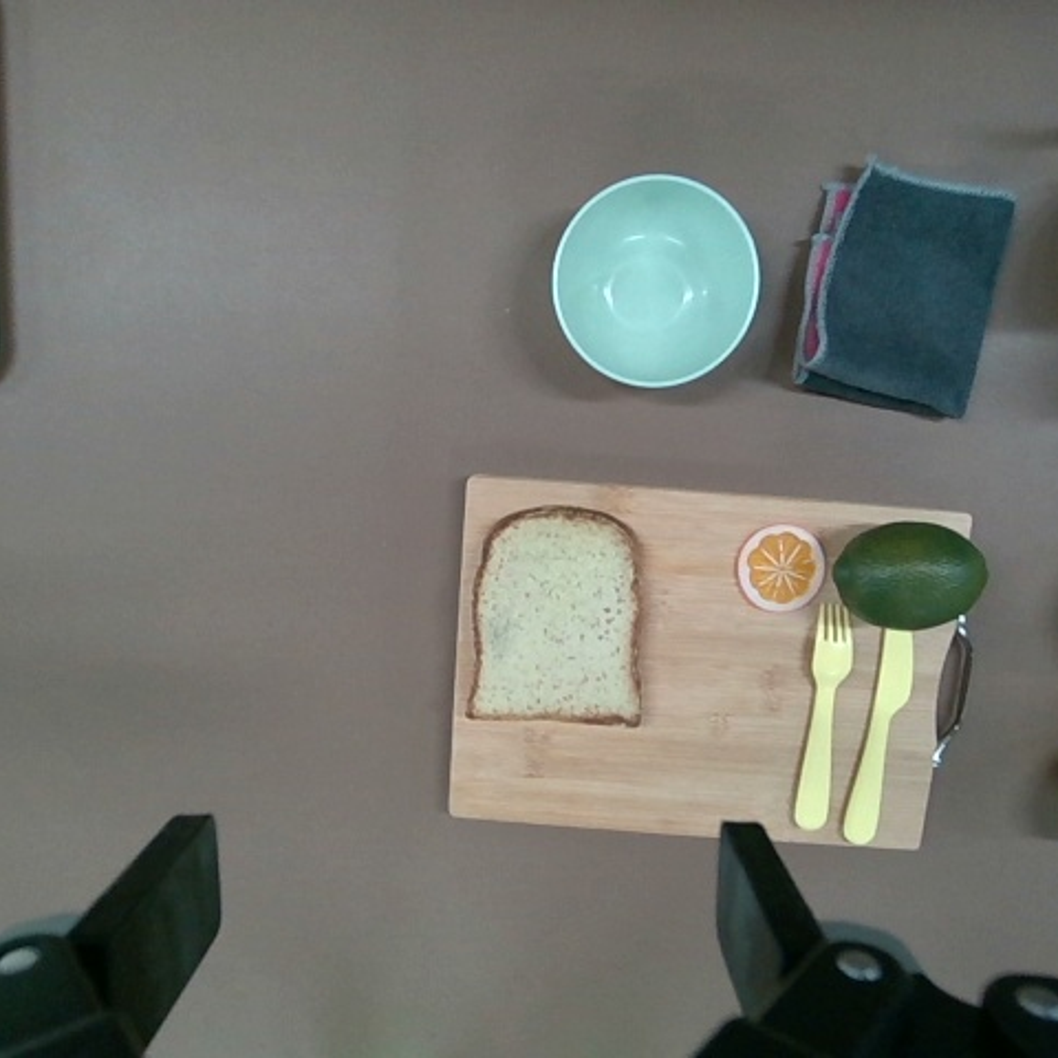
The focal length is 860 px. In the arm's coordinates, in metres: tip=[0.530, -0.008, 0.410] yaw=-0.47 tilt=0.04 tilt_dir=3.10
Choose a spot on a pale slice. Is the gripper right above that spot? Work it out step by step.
Pale slice: at (558, 574)
Where the gripper would land: (532, 543)
Gap right in the image ≈ 0.017 m
Gap up in the image ≈ -0.020 m
Image right, in the arm's axes = (cos(yaw), sin(yaw)) = (cos(-0.47), sin(-0.47)) = (0.892, -0.453)
Image up, in the arm's axes = (-sin(yaw), cos(yaw)) = (0.453, 0.892)
Move = gap right × image right + gap up × image up = 0.017 × (0.892, -0.453) + (-0.020) × (0.453, 0.892) = (0.006, -0.026) m
New position = tip + move = (0.530, -0.008) + (0.006, -0.026) = (0.536, -0.034) m
Length of the move = √(0.006² + (-0.026)²) = 0.027 m
Lined up (within 0.02 m)? 0.027 ≥ 0.02, so no
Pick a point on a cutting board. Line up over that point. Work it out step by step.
Cutting board: at (710, 754)
Where the gripper would land: (532, 543)
Gap right in the image ≈ 0.119 m
Gap up in the image ≈ -0.148 m
Image right, in the arm's axes = (cos(yaw), sin(yaw)) = (cos(-0.47), sin(-0.47)) = (0.892, -0.453)
Image up, in the arm's axes = (-sin(yaw), cos(yaw)) = (0.453, 0.892)
Move = gap right × image right + gap up × image up = 0.119 × (0.892, -0.453) + (-0.148) × (0.453, 0.892) = (0.039, -0.186) m
New position = tip + move = (0.530, -0.008) + (0.039, -0.186) = (0.569, -0.194) m
Length of the move = √(0.039² + (-0.186)²) = 0.190 m
Lined up to begin with (within 0.02 m)? 0.190 ≥ 0.02, so no
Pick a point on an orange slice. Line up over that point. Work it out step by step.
Orange slice: at (779, 560)
Where the gripper would land: (532, 543)
Gap right in the image ≈ 0.159 m
Gap up in the image ≈ -0.013 m
Image right, in the arm's axes = (cos(yaw), sin(yaw)) = (cos(-0.47), sin(-0.47)) = (0.892, -0.453)
Image up, in the arm's axes = (-sin(yaw), cos(yaw)) = (0.453, 0.892)
Move = gap right × image right + gap up × image up = 0.159 × (0.892, -0.453) + (-0.013) × (0.453, 0.892) = (0.136, -0.084) m
New position = tip + move = (0.530, -0.008) + (0.136, -0.084) = (0.666, -0.092) m
Length of the move = √(0.136² + (-0.084)²) = 0.160 m
Lined up to begin with (within 0.02 m)? 0.160 ≥ 0.02, so no
